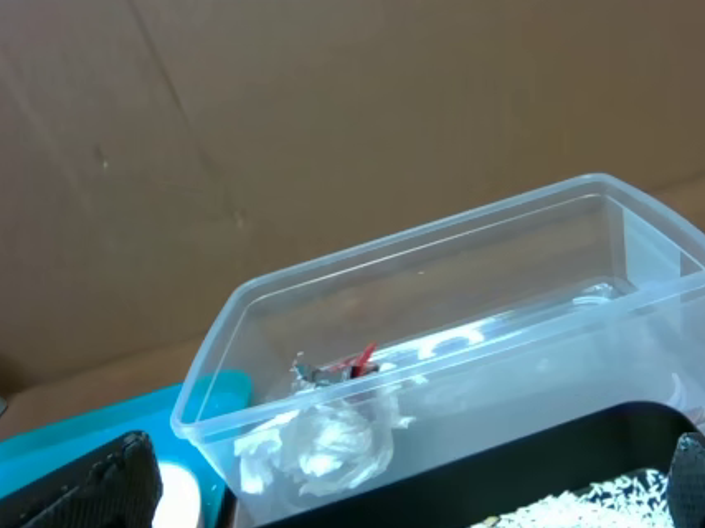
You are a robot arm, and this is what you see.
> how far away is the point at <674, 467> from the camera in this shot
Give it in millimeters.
88 mm
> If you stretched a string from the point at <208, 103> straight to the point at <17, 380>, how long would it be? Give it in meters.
0.438 m
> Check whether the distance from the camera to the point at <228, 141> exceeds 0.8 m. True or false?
False
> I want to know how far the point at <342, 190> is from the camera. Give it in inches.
23.9 in
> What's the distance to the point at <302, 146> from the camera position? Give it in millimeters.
586 mm
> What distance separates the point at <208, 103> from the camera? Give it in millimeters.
568 mm
